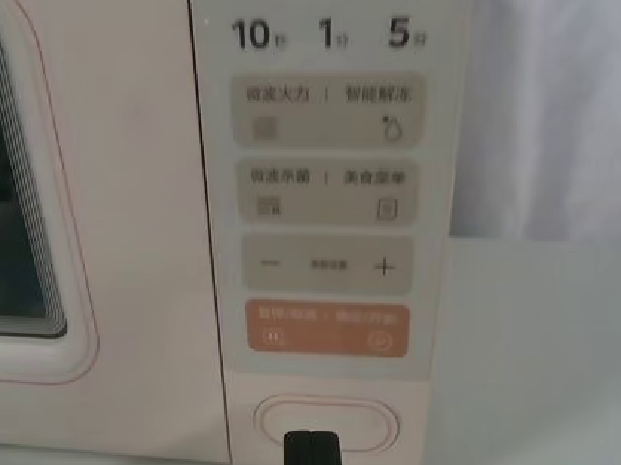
So how far away from us is the orange key in this picture? Reply in plain English.

Approximately 21.1 centimetres.

How long is the orange key please? Reply in plain English.

5.8 centimetres.

